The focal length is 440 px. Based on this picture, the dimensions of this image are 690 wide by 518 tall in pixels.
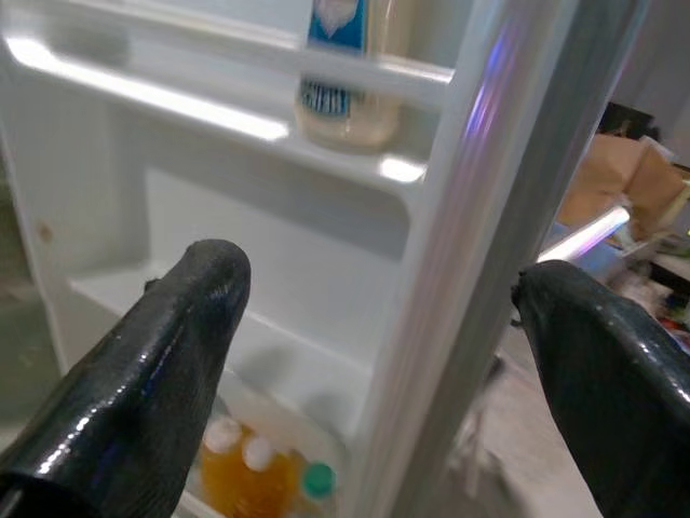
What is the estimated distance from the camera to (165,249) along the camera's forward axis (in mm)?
427

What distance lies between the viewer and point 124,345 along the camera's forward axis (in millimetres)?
63

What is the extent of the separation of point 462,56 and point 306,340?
0.856 ft

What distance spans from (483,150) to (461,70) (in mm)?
38

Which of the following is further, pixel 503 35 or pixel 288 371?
pixel 288 371

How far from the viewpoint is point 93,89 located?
0.290 meters

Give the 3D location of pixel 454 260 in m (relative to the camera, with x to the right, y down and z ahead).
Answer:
(0.058, 0.001, 0.232)

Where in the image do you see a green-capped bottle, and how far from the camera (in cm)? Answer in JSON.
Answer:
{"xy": [315, 479], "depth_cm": 39.7}

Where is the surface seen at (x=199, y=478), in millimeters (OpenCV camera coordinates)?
(-163, 246, 487)

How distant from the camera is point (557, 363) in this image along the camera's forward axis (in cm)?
8.4

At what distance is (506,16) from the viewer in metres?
0.170

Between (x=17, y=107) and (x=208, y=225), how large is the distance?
0.164 m

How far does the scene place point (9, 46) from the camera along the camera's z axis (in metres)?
0.306

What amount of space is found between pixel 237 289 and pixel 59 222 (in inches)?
14.76

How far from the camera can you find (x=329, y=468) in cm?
38.8

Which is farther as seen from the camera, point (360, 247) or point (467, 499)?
point (467, 499)

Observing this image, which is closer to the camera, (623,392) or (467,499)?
(623,392)

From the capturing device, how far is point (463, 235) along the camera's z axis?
224 mm
